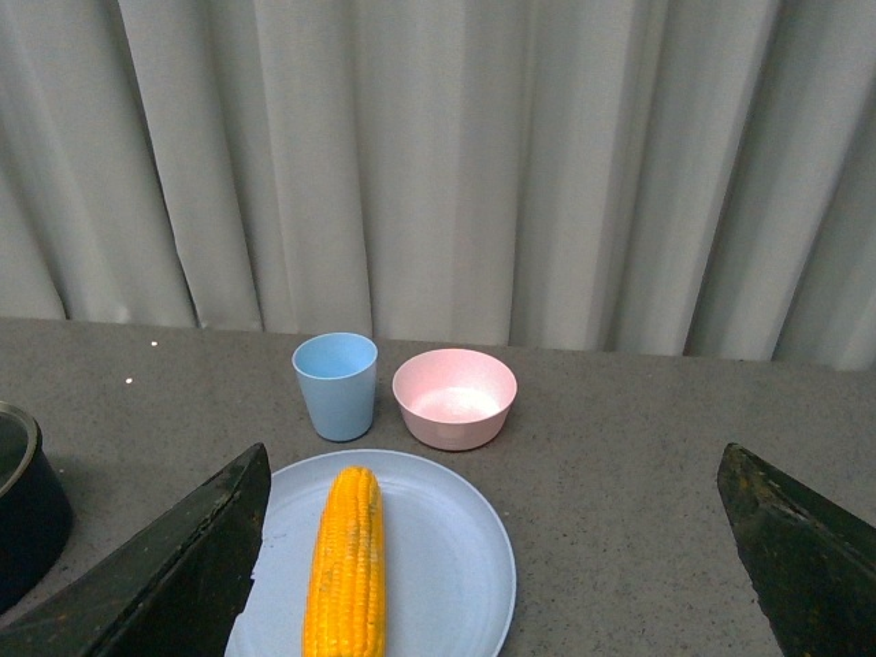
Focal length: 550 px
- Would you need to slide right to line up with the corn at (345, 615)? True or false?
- False
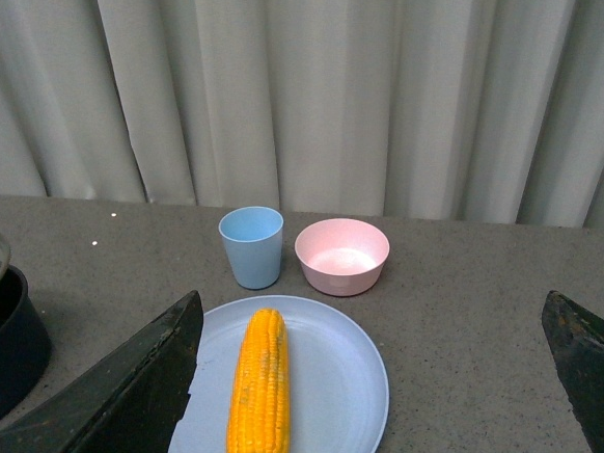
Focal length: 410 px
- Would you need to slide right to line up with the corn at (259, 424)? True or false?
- False
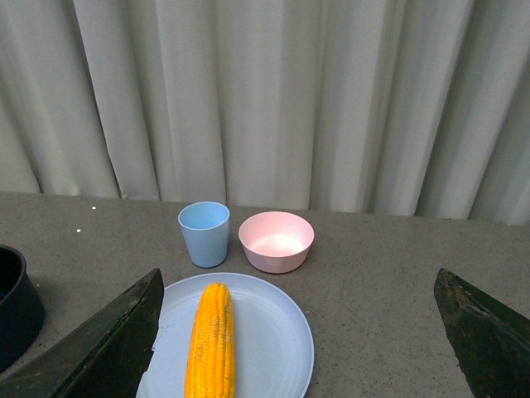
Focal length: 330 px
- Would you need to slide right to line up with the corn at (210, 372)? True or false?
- False
